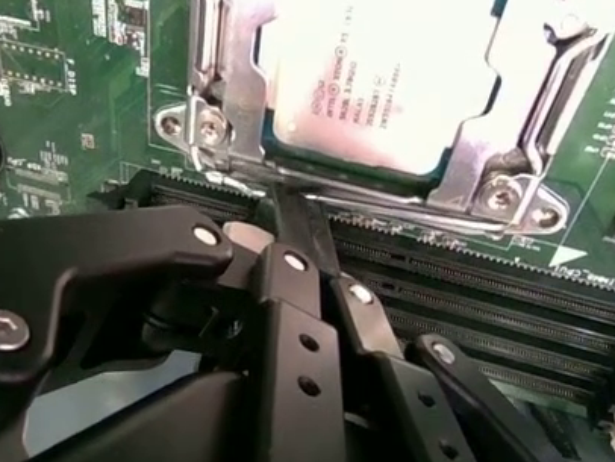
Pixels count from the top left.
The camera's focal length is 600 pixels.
The z-distance from the camera to the spot at (608, 167) is 14.0 centimetres.
The spot at (255, 414) is at a depth of 7.6 centimetres.
From where the picture was taken, the spot at (593, 350) is about 16.3 centimetres away.
Of the two, the spot at (602, 152) and the spot at (565, 309), the farther is the spot at (565, 309).
Out of the spot at (476, 55) and the spot at (408, 241), closest to the camera is the spot at (476, 55).
